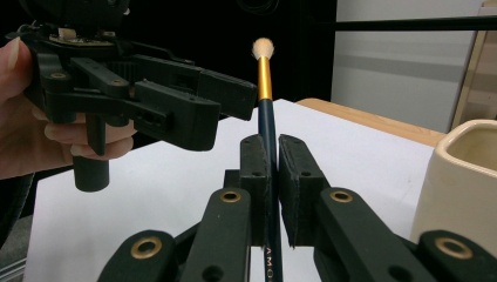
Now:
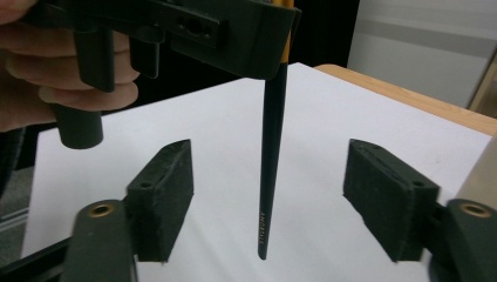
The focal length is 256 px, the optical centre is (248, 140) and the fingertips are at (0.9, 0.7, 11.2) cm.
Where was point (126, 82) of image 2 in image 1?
[124, 138]
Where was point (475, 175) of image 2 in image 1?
[425, 188]
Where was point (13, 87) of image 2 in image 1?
[26, 139]
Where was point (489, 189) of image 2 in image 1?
[436, 201]
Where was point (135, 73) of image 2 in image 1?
[133, 130]
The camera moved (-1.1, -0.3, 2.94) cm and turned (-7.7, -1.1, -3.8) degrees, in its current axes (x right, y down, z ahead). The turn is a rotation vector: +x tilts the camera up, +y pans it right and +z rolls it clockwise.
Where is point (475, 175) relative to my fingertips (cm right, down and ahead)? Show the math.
Match in image 1: (425, 188)
Lens distortion: small
Without the rotation = (425, 188) rotated by (7.7, 1.1, 3.8) degrees = (426, 165)
Parallax in x = 426 - 475 = -49 px
Pixels from centre = 426 - 248 = 178 px
Depth = (focal length × move right - pixels from centre × move ahead) / parallax = (256 × (-1.1) - 178 × 2.94) / (-49) = (-281.6 - 523.32) / (-49) = -804.92 / (-49) = 16.4 cm
Right of the camera ≈ 14.7 cm
Down from the camera ≈ 2.3 cm
Offset = (right, down, depth) - fingertips = (14.7, 2.3, 16.4) - (0.9, 0.7, 11.2) = (13.8, 1.6, 5.2) cm
Between the fingers? no
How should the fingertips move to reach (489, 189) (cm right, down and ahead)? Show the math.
Match in image 1: (436, 201)
Lens distortion: small
Without the rotation = (436, 201) rotated by (7.7, 1.1, 3.8) degrees = (435, 178)
Parallax in x = 435 - 489 = -54 px
Pixels from centre = 435 - 248 = 187 px
Depth = (focal length × move right - pixels from centre × move ahead) / parallax = (256 × (-1.1) - 187 × 2.94) / (-54) = (-281.6 - 549.78) / (-54) = -831.38 / (-54) = 15.4 cm
Right of the camera ≈ 14.7 cm
Down from the camera ≈ 3.0 cm
Offset = (right, down, depth) - fingertips = (14.7, 3.0, 15.4) - (0.9, 0.7, 11.2) = (13.8, 2.3, 4.2) cm
Between the fingers? no
